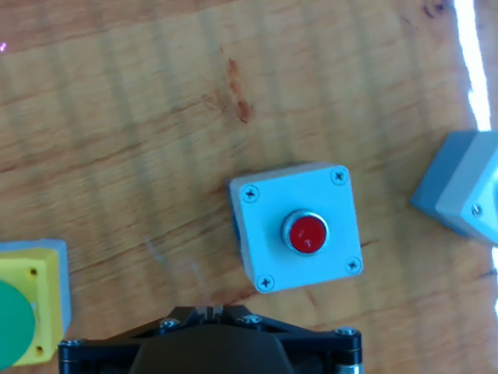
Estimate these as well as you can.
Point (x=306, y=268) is eight centimetres above the table.
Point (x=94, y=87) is zero centimetres above the table.
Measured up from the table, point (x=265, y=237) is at eight centimetres.
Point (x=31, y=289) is seven centimetres above the table.
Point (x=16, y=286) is seven centimetres above the table.
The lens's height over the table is thirty-eight centimetres.
